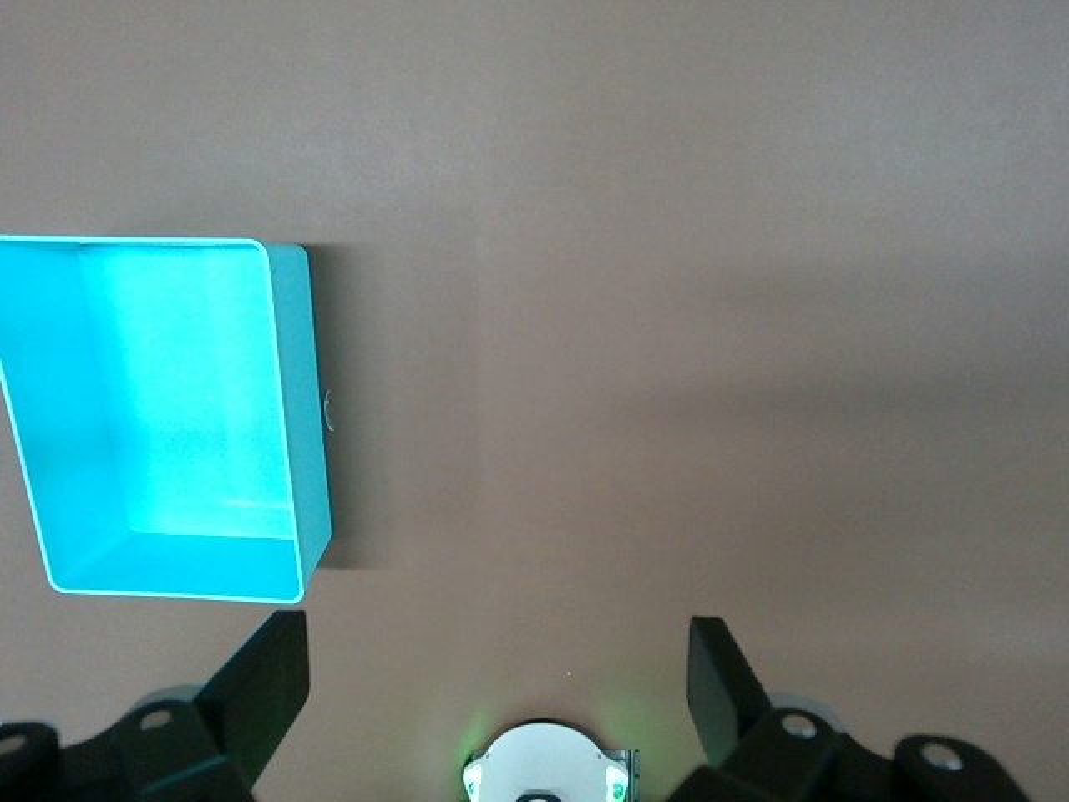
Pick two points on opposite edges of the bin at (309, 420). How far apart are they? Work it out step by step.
True span ≈ 33.0 cm
Opposite edges: (167, 239), (167, 597)
Span in pixels = 597 − 239 = 358 px
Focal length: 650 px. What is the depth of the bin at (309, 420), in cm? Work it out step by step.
Distance = focal length × true span ÷ span in pixels = 650 × 33.0 ÷ 358 = 59.9 cm
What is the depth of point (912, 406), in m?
0.607
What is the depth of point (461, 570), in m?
0.679
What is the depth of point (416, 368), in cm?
61.9
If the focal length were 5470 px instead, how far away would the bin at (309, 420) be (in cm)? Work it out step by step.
Distance = focal length × true span ÷ span in pixels = 5470 × 33.0 ÷ 358 = 504.2 cm
